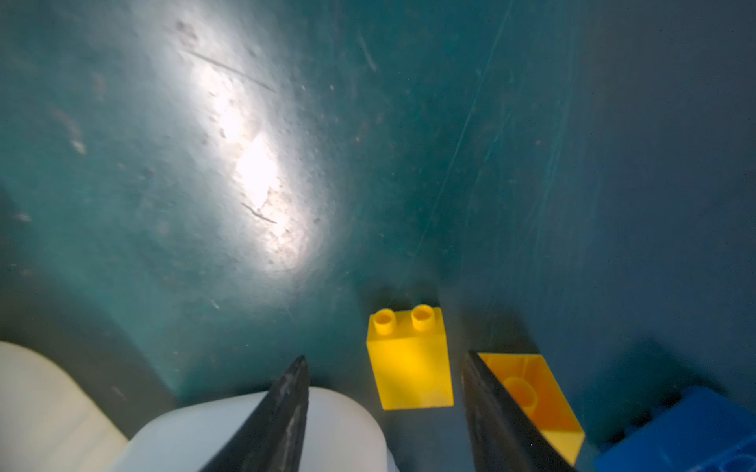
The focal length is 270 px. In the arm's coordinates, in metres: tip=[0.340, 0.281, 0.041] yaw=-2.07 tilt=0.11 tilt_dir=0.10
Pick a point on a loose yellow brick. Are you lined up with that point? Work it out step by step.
Loose yellow brick: at (410, 368)
Spot straight below the gripper: (379, 341)
Error right in the image: about 0.013 m
Error up in the image: about -0.012 m
Image right, in the arm's axes = (cos(yaw), sin(yaw)) = (cos(-2.07), sin(-2.07)) = (-0.479, -0.878)
Image up, in the arm's axes = (-sin(yaw), cos(yaw)) = (0.878, -0.479)
Move = error right * image right + error up * image up = 0.013 * (-0.479, -0.878) + (-0.012) * (0.878, -0.479) = (-0.017, -0.006) m
Goal = tip + move = (0.340, 0.281) + (-0.017, -0.006) = (0.323, 0.275) m
Length of the move = sqrt((-0.017)^2 + (-0.006)^2) = 0.018 m
Lined up (within 0.02 m)? 0.018 < 0.02, so yes
